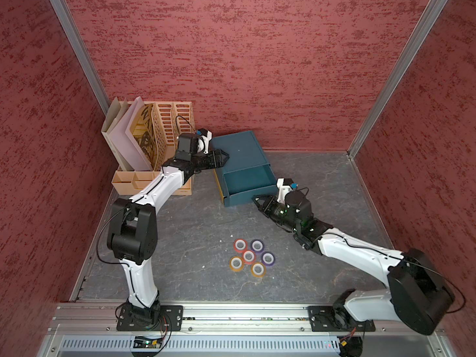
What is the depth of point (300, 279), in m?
0.839
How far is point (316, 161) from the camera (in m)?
1.201
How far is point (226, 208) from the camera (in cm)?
101.9
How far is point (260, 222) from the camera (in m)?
0.982
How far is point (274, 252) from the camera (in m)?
0.905
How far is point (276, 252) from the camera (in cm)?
90.2
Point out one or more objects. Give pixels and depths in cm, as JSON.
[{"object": "orange tape roll", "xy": [258, 269], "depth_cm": 86.0}, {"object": "pink folder", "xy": [132, 160], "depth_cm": 99.8}]
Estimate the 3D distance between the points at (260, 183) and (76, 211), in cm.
69.3
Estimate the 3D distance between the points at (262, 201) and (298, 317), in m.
0.392
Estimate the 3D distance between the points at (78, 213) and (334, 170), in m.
1.132
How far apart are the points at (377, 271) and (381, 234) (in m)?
0.592
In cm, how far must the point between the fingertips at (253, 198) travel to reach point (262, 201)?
4.3
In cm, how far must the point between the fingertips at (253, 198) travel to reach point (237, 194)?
6.7
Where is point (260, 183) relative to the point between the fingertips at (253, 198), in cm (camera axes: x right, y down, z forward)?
3.7, -4.9, 8.1
